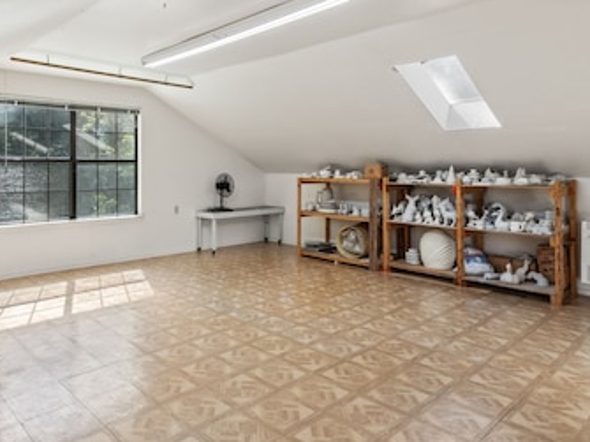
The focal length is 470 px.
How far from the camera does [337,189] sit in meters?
7.28

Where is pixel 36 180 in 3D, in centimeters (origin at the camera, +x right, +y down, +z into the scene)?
(-312, -48, 522)

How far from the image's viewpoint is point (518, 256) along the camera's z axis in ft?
18.8

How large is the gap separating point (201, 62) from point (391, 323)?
3.20 m

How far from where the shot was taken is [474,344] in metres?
3.84

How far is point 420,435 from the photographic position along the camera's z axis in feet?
8.42

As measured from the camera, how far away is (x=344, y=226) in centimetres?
710

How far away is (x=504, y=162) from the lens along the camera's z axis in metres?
5.60

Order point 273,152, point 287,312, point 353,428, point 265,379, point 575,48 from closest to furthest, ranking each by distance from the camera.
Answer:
point 353,428 < point 265,379 < point 575,48 < point 287,312 < point 273,152

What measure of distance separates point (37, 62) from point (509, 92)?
4.49 m

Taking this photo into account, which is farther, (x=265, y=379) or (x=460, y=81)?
(x=460, y=81)

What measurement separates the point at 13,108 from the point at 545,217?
5.95 m

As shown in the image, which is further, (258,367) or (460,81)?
(460,81)

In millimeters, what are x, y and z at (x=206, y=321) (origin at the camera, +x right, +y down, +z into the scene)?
(-770, 828, 4012)

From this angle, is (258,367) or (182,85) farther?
(182,85)

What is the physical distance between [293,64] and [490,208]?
2.72 m

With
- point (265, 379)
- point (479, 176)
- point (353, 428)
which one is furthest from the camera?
point (479, 176)

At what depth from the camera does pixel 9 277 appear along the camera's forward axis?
5.07 metres

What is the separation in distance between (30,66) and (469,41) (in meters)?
4.25

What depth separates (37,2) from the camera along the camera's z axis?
197cm

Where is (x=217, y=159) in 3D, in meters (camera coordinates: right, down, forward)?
(-1.26, -0.99, 7.25)

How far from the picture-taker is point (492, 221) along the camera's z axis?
551cm

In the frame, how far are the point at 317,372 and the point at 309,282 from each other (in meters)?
2.29
